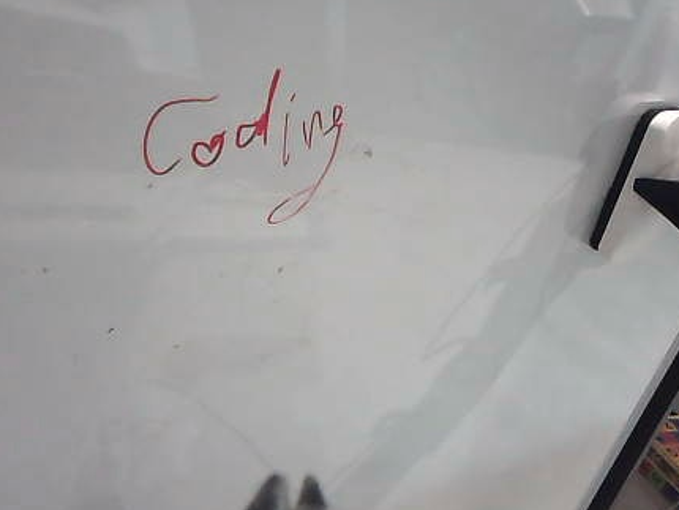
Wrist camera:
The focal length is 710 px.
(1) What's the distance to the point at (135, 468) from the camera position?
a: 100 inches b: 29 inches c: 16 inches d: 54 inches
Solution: c
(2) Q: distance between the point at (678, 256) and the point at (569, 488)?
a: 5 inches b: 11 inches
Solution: b
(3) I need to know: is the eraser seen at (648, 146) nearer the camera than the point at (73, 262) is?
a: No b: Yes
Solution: a
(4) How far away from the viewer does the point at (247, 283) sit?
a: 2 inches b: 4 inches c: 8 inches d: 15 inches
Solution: d
